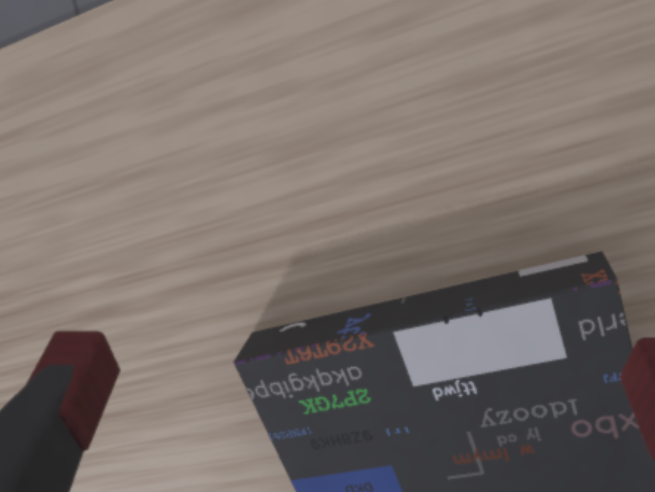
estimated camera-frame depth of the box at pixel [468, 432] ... 0.226 metres
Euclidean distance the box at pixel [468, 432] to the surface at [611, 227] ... 0.097 metres
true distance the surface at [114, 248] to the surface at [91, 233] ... 0.011 metres
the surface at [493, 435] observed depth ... 0.224 metres
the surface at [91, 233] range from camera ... 0.256 metres
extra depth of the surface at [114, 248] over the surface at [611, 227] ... 0.052 metres
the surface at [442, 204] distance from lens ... 0.216 metres
